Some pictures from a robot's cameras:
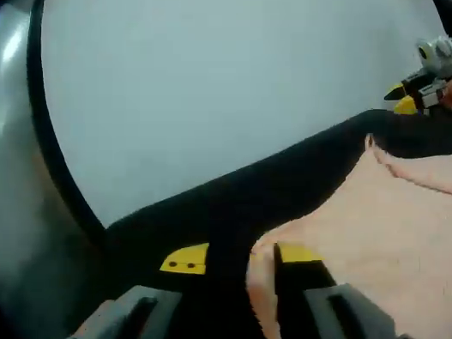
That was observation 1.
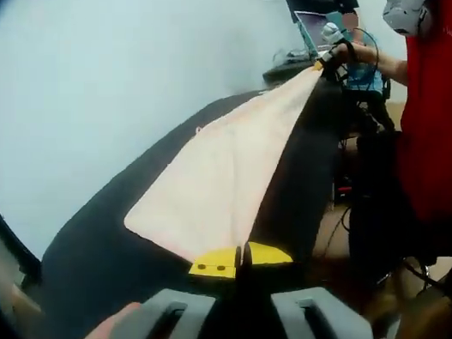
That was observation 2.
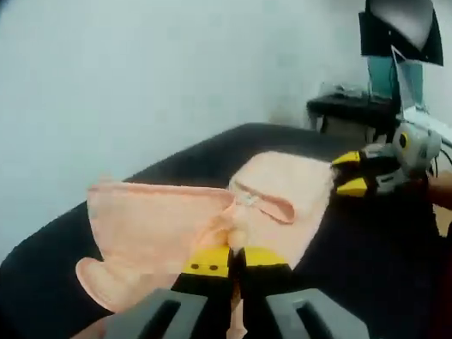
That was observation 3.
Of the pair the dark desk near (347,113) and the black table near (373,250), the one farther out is the dark desk.
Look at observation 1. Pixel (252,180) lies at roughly 45.9 cm from the camera.
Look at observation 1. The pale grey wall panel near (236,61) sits 46.6 cm from the camera.
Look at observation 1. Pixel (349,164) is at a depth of 33.9 cm.
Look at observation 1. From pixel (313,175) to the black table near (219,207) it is 22.1 cm.
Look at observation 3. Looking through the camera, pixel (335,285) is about 15.0 cm away.
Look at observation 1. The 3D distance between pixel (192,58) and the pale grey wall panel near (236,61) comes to 12.8 cm.
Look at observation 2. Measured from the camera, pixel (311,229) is 18.1 cm away.
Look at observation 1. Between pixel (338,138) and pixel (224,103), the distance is 36.8 cm.
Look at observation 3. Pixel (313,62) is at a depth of 107.4 cm.
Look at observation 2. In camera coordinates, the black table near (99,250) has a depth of 27.3 cm.
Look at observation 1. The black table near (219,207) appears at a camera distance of 40.0 cm.
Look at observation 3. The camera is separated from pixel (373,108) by 86.9 cm.
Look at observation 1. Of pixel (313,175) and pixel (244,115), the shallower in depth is pixel (313,175).
